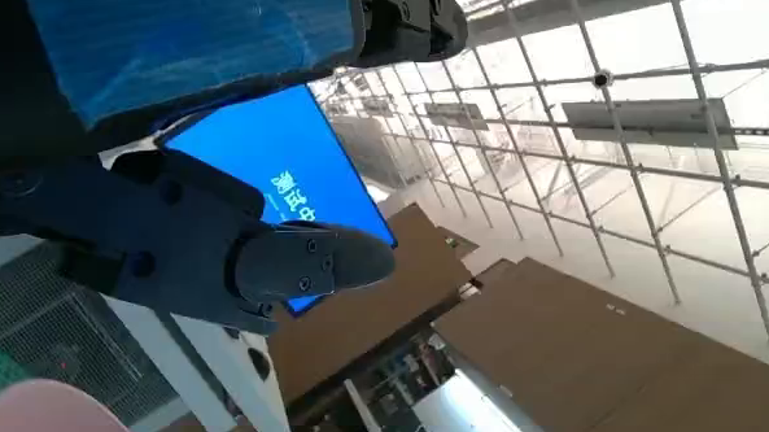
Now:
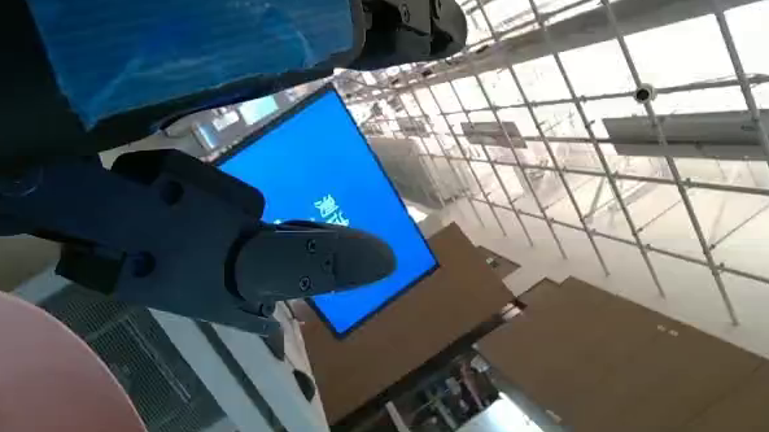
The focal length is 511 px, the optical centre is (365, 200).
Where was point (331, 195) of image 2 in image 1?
[289, 172]
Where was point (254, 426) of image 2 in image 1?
[208, 406]
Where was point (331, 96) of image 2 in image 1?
hidden
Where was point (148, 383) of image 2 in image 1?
[97, 363]
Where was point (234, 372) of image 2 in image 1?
[186, 352]
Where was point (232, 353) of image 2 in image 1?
[185, 332]
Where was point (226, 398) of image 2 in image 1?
[178, 379]
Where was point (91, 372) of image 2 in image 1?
moved
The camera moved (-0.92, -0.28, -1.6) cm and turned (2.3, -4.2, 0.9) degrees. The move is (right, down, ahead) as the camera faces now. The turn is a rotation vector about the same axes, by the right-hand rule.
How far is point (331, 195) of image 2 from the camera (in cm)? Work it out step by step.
Same point in image 1: (289, 172)
Lens distortion: small
Without the rotation = (289, 172) rotated by (-2.3, 4.2, -0.9) degrees = (327, 194)
Shift in x = 327 - 331 = -4 px, too small to triangulate
Depth by eye: about 105.3 cm
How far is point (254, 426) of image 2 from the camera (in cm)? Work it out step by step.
Same point in image 1: (208, 406)
Lens distortion: small
Without the rotation = (208, 406) rotated by (-2.3, 4.2, -0.9) degrees = (249, 428)
Shift in x = 249 - 254 = -5 px, too small to triangulate
Depth by eye: about 107.6 cm
